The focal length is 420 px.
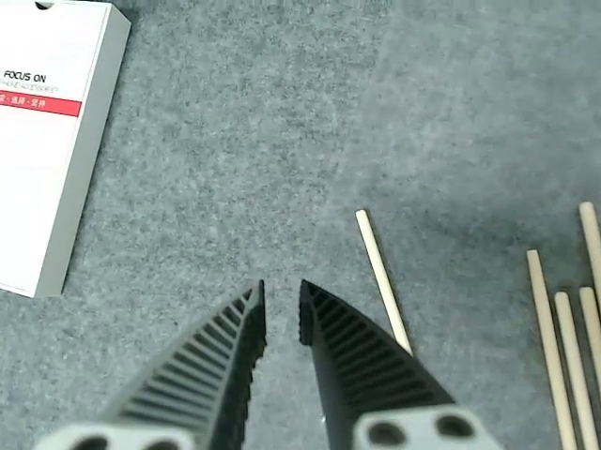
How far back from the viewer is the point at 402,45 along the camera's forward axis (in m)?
0.239

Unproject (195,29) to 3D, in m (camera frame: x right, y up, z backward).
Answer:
(-0.065, 0.124, -0.268)

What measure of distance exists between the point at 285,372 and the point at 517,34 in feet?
0.723

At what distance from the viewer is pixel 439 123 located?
0.230 meters

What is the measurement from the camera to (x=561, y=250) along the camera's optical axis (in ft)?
0.691

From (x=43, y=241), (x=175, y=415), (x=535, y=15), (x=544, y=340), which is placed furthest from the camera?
(x=43, y=241)

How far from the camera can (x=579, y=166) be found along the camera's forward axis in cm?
21.3

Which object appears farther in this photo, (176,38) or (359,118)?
(176,38)

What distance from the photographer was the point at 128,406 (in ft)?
0.270

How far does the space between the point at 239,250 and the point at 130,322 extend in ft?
0.265

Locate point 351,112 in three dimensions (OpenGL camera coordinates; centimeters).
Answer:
(3.0, 6.4, -24.1)

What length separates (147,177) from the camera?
0.263 m

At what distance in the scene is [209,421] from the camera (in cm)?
7.8

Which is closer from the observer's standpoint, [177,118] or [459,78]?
[459,78]

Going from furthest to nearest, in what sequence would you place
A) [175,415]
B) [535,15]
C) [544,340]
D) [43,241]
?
[43,241] > [535,15] > [544,340] > [175,415]

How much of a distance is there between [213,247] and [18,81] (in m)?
0.156

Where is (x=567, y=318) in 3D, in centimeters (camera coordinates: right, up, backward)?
(12.9, -4.4, -20.4)

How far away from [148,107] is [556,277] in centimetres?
25.0

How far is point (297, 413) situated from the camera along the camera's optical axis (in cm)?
22.8

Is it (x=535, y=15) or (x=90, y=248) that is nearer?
(x=535, y=15)

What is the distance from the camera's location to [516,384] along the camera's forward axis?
0.682 ft

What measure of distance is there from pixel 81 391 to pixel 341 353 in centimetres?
22.3

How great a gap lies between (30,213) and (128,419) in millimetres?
217
